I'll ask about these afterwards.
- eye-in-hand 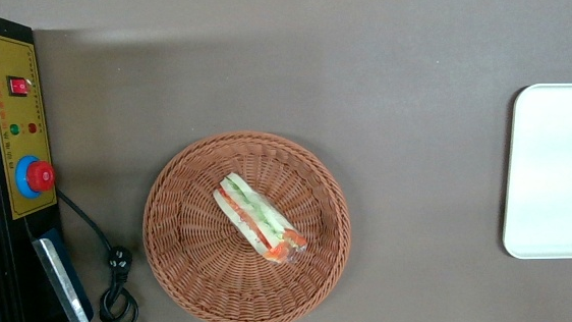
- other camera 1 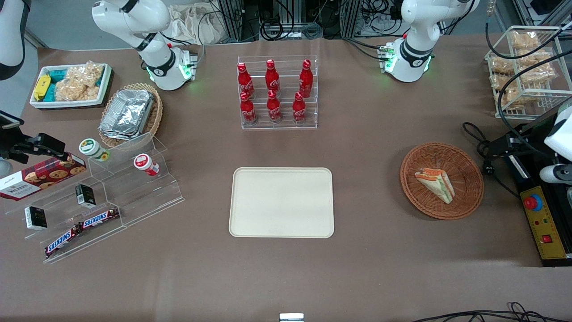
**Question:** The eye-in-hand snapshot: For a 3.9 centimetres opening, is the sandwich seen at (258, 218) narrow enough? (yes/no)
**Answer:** No.

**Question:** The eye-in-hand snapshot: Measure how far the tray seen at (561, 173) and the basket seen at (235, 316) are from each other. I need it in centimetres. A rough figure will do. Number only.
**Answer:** 53

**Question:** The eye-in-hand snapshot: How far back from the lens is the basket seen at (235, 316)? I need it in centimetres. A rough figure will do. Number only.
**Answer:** 58

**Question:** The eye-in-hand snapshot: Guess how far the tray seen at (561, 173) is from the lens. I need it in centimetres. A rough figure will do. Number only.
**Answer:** 59

